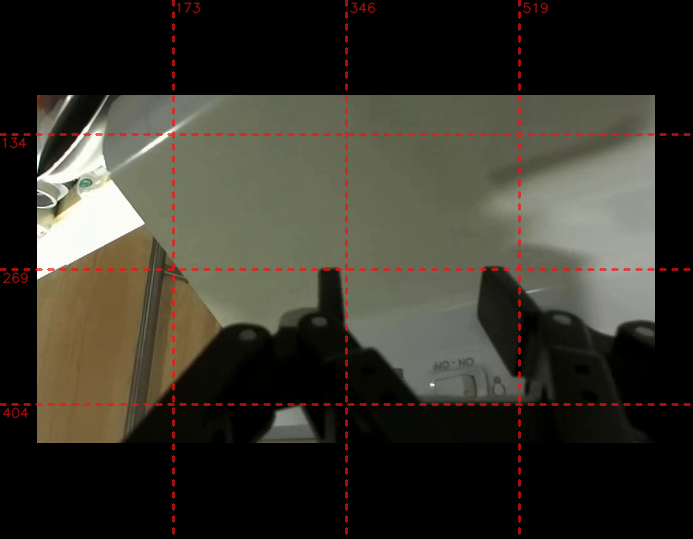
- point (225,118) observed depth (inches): 7.1
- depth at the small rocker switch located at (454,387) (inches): 8.9
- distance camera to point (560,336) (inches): 4.7
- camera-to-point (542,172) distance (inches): 6.7
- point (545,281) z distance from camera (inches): 8.3
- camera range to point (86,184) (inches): 49.9
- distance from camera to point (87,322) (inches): 19.3
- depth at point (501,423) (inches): 3.6
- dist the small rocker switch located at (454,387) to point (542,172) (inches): 4.3
